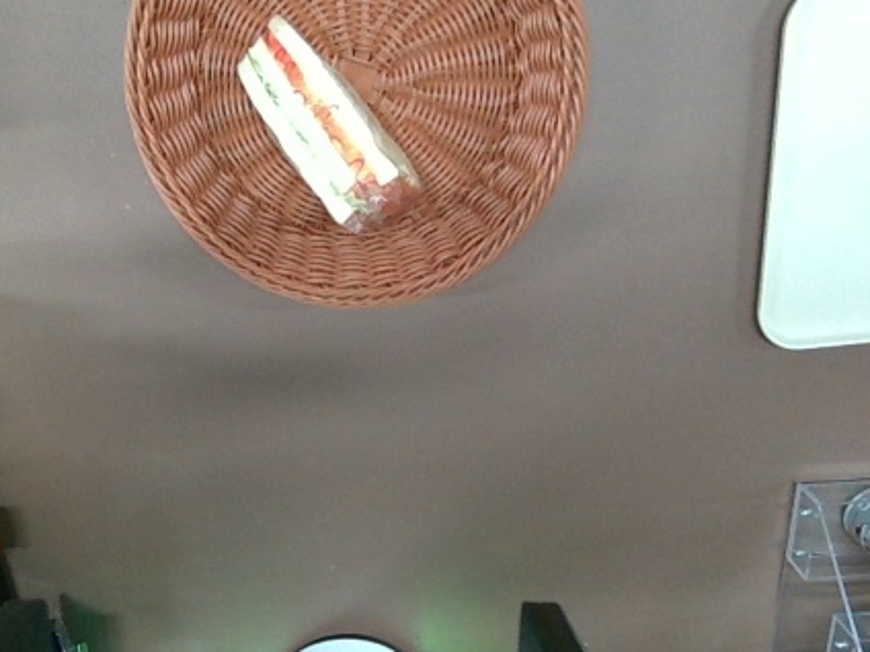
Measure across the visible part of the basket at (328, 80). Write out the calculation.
True span: about 29.0 cm
Endpoints: (128, 80), (585, 80)
Apparent span = 585 - 128 = 457 px
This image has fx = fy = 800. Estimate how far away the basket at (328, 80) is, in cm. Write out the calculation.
Distance = focal length * true span / apparent span = 800 * 29.0 / 457 = 50.8 cm
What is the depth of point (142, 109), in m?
0.51
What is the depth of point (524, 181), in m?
0.53
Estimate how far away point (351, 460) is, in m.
0.67
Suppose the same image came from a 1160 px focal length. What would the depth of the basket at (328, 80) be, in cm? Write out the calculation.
Distance = focal length * true span / apparent span = 1160 * 29.0 / 457 = 73.6 cm
